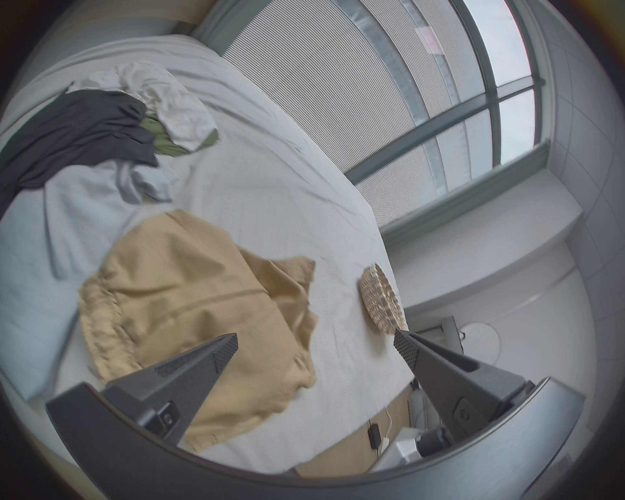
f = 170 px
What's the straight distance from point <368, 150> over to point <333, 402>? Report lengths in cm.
about 158.7 cm
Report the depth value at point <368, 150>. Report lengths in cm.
about 126.2 cm
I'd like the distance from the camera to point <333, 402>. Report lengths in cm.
about 27.1 cm
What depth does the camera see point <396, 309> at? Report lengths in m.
about 0.639 m
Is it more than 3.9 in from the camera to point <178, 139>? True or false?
true
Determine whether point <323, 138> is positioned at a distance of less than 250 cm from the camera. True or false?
true
